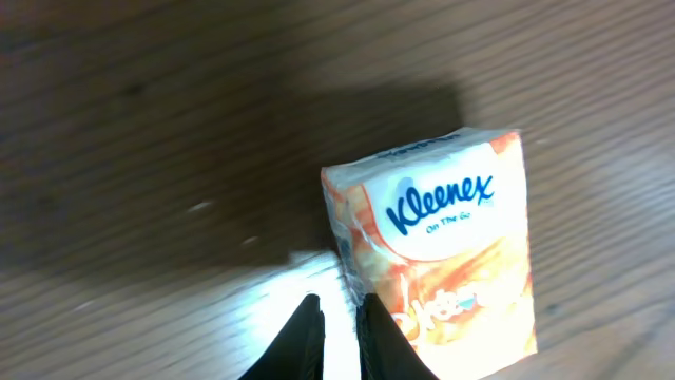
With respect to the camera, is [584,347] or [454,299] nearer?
[454,299]

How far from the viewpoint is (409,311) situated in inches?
3.46

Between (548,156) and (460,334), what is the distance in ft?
0.24

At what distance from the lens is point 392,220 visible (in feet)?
0.27

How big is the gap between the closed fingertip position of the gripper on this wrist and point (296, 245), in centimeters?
2.5

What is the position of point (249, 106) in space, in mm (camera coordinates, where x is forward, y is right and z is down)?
(96, -25, -24)

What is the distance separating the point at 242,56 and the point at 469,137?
67 mm

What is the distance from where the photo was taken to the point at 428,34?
0.10 metres

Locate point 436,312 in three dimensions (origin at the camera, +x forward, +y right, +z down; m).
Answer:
(0.090, 0.025, 0.032)

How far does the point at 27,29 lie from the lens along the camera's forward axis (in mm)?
81

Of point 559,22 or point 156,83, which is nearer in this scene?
point 156,83

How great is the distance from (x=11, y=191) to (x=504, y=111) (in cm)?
14.6

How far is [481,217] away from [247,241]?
0.07 metres

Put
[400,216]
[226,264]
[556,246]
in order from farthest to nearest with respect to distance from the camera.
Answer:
[556,246], [226,264], [400,216]

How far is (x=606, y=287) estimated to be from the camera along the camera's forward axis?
14.7 cm

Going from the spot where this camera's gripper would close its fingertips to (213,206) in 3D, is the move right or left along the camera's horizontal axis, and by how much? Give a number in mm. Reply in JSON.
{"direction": "left", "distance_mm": 36}

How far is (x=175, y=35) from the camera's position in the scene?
0.09 metres

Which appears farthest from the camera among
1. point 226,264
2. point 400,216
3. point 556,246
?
point 556,246

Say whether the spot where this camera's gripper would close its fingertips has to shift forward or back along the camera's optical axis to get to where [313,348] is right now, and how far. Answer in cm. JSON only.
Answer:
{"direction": "back", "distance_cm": 2.1}

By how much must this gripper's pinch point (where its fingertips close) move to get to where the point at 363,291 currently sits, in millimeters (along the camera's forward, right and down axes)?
(-5, 7, -7)

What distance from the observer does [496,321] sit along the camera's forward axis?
0.10 meters

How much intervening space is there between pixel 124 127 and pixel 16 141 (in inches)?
1.00

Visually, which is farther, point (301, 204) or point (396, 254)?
point (301, 204)

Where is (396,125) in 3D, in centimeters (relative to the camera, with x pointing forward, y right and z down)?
(10.7, 1.8, -2.0)

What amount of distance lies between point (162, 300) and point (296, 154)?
0.06 meters

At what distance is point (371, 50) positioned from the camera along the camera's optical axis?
10.0 cm

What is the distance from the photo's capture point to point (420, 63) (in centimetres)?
10.4
